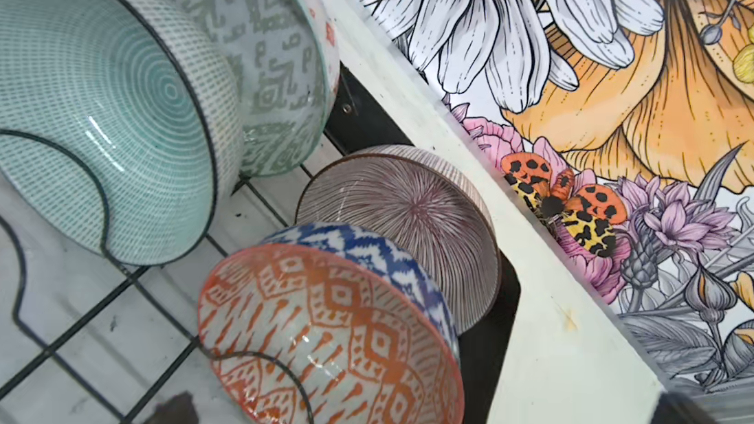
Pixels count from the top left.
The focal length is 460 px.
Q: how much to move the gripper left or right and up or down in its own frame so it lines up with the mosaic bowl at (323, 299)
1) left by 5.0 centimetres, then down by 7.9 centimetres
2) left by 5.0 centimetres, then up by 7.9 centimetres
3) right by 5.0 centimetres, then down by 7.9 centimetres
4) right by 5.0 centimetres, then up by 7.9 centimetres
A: 1) left by 5.0 centimetres, then down by 7.9 centimetres
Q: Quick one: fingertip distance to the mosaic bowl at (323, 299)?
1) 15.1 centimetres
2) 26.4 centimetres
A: 1) 15.1 centimetres
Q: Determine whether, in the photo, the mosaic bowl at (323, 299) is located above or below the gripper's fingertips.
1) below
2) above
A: 2) above
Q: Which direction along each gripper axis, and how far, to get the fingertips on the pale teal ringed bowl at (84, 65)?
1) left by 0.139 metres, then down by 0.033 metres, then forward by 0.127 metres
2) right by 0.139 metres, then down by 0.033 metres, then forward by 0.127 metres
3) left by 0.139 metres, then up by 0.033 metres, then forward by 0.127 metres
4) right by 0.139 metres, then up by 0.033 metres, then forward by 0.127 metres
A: 3) left by 0.139 metres, then up by 0.033 metres, then forward by 0.127 metres
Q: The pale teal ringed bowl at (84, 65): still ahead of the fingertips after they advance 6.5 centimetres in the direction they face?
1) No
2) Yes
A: 2) Yes
